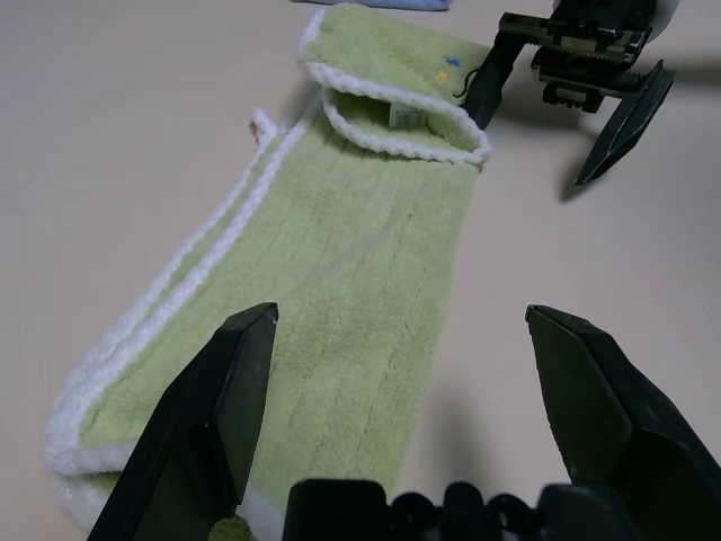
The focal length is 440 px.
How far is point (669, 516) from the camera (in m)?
0.067
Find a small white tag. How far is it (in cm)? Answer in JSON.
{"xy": [403, 117], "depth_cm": 26.3}
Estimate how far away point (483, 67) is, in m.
0.285
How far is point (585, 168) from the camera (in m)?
0.240
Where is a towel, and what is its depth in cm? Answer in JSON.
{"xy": [339, 225], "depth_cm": 21.3}
